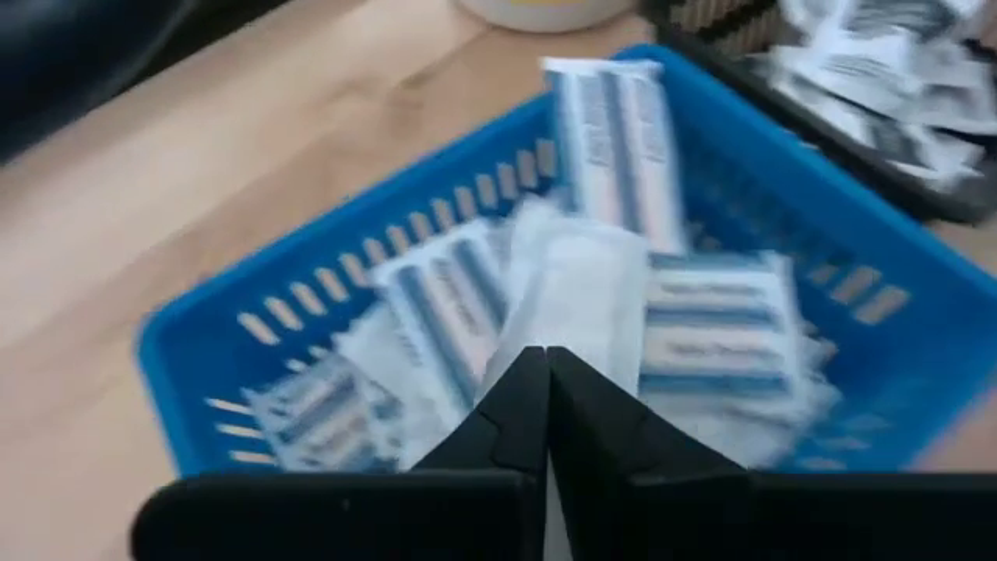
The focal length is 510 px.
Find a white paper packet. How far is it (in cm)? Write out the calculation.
Location: (611, 108)
Opposite edges: (565, 164), (673, 147)
Size in the image = sqrt((673 - 565)^2 + (164 - 147)^2) = 109 px
Actual size ≈ 3.1 cm
Depth = focal length * actual size / size in the image = 510 * 3.1 / 109 = 14.5 cm
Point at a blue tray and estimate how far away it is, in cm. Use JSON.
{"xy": [898, 301], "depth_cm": 11.7}
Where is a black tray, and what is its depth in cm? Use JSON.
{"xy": [718, 30], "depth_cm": 19.1}
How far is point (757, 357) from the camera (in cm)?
12.3
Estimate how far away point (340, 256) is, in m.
0.14
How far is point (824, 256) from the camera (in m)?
0.13
